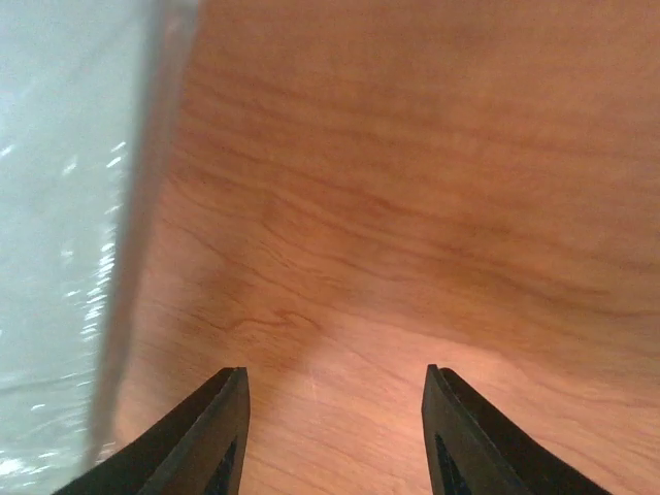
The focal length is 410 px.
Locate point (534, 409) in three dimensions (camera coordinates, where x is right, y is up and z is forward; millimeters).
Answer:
(67, -54, 132)

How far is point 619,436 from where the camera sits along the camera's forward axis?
0.12 metres

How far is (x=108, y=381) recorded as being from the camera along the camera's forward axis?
20.9 centimetres

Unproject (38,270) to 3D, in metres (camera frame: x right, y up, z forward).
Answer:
(-0.161, -0.013, 0.220)

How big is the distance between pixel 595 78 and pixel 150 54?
162 millimetres

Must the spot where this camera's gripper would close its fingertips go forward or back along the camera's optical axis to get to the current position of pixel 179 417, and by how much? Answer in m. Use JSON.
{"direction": "back", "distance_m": 0.026}

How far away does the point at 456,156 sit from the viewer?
0.14 metres

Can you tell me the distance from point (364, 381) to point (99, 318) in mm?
144

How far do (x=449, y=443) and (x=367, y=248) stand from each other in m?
0.08

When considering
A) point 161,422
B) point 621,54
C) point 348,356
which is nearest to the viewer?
point 161,422

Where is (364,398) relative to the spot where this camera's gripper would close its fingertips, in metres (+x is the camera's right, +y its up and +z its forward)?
(0.012, -0.025, 0.060)

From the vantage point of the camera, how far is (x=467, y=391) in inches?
3.14

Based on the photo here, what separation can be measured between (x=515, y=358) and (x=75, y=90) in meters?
0.21

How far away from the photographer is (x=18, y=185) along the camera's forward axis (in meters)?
0.21

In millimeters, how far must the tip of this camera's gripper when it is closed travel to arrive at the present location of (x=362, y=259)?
64

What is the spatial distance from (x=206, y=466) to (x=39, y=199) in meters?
0.20

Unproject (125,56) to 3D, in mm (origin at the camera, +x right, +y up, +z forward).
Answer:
(-84, 78, 163)

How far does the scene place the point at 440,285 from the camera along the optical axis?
14.1cm

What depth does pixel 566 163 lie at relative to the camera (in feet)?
0.41

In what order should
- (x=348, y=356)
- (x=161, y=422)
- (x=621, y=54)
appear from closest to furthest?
(x=161, y=422) < (x=621, y=54) < (x=348, y=356)

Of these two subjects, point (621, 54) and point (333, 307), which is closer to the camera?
point (621, 54)

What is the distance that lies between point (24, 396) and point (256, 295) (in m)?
0.18

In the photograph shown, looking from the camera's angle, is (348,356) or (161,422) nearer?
(161,422)

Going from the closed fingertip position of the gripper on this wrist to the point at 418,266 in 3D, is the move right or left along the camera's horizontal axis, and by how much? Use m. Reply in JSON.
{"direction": "right", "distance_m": 0.030}

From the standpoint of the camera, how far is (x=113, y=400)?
0.684ft

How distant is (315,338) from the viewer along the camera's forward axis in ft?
0.53
